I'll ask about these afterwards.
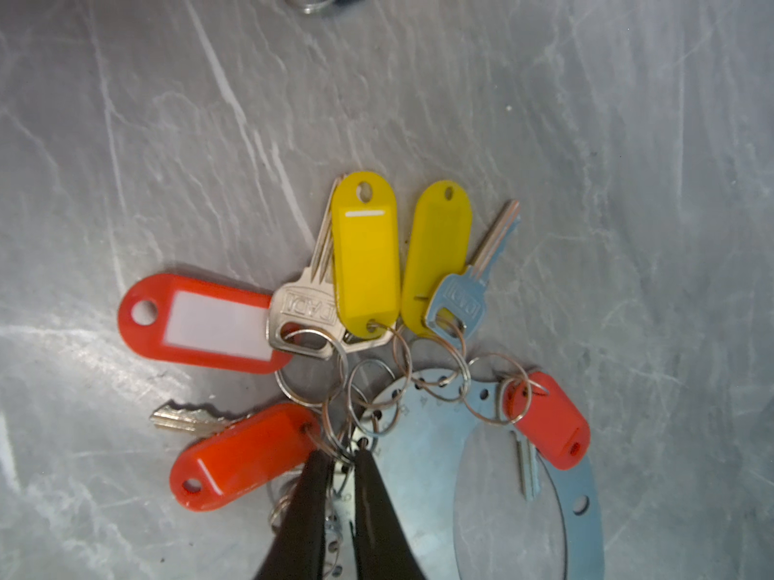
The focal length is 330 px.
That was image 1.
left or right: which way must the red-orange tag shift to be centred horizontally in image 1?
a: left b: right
b
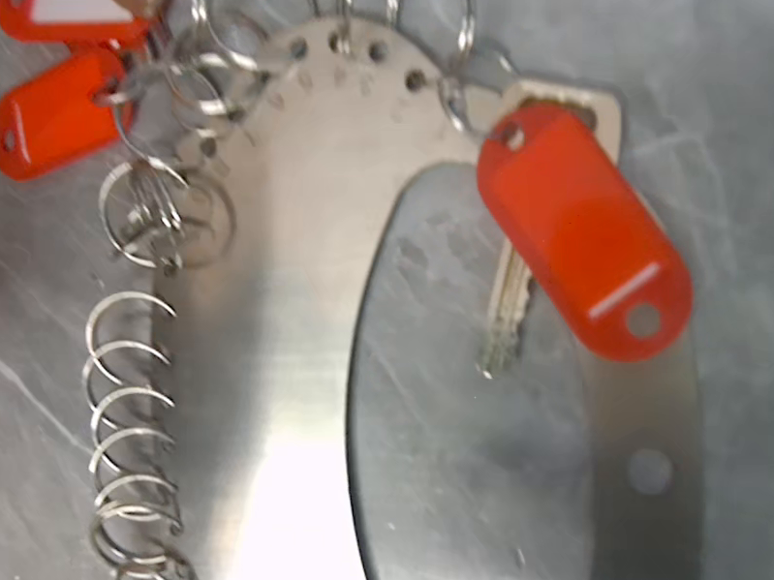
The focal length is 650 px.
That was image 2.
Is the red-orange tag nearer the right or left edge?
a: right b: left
a
